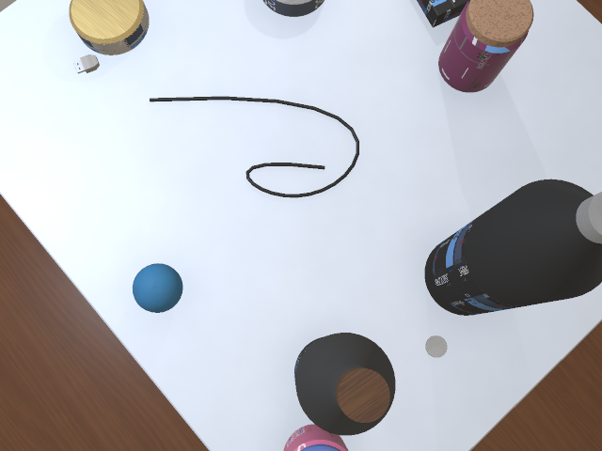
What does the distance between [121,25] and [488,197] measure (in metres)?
0.458

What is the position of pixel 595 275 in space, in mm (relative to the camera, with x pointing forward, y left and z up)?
(406, -201, -34)

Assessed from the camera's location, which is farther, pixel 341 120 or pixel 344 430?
pixel 341 120

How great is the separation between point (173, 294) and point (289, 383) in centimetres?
15.4

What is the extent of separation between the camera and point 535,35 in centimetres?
71.8

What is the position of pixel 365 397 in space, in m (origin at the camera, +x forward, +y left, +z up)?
(0.340, -0.037, -0.098)

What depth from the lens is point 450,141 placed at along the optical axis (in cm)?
68.9

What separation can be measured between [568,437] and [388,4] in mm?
971

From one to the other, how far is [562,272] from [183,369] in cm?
39.9

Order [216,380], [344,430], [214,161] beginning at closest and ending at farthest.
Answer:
[344,430] → [216,380] → [214,161]

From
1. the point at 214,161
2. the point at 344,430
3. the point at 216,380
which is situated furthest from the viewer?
the point at 214,161

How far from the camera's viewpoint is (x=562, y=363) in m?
1.255

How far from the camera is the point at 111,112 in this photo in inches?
27.14

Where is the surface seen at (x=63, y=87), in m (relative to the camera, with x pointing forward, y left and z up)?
(0.694, 0.276, 0.160)

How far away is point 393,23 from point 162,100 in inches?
11.44

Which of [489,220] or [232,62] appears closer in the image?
[489,220]

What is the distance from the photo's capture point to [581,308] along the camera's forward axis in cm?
65.3

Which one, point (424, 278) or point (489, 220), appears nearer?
point (489, 220)

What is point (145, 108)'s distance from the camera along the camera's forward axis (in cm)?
69.1

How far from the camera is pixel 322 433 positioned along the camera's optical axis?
1.811 feet

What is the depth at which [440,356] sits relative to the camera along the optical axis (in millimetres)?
638

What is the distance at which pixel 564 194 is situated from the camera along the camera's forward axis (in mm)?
398

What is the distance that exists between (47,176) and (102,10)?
0.197m
